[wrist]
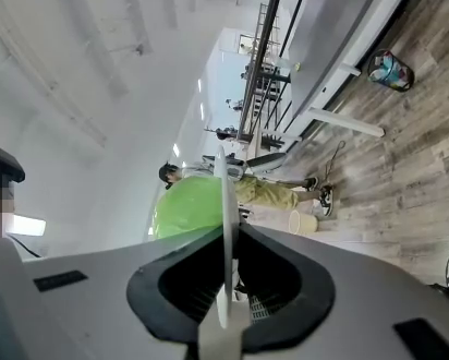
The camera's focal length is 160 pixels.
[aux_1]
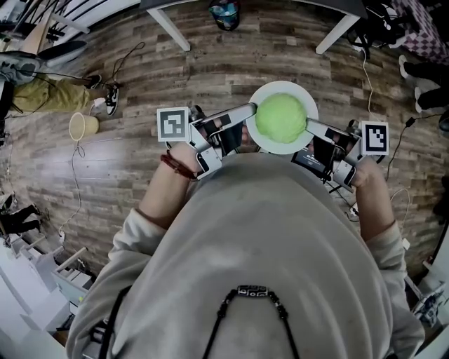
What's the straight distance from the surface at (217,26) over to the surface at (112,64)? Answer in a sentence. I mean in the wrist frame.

The vector from the surface at (217,26) to the surface at (112,64) has a length of 3.79 metres.

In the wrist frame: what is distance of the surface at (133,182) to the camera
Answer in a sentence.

The distance between the lens and the surface at (133,182) is 2.91 metres.

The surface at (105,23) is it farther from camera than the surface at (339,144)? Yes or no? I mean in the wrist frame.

Yes.

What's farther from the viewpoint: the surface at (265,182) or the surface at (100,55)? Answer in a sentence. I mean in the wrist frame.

Between the surface at (265,182) and the surface at (100,55), the greater distance from the camera belongs to the surface at (100,55).

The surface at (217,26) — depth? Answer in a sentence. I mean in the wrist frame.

In camera coordinates, the surface at (217,26) has a depth of 3.87 metres.

